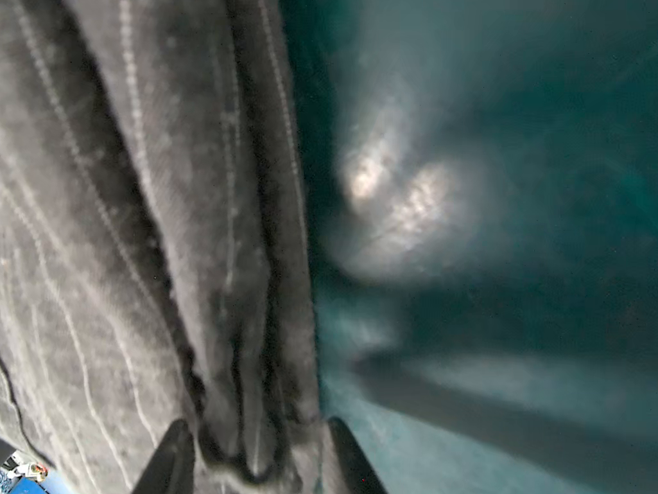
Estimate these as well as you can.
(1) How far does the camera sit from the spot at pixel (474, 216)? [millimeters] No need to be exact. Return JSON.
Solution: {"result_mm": 70}
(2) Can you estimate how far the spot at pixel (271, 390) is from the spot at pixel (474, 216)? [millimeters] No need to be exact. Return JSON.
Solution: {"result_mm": 58}
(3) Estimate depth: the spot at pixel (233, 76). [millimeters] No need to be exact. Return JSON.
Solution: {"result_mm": 63}
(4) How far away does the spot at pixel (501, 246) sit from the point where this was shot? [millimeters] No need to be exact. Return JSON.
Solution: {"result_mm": 71}
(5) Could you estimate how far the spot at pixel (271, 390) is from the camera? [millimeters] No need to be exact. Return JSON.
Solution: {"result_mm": 101}
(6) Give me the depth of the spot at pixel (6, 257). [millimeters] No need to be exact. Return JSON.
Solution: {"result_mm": 98}
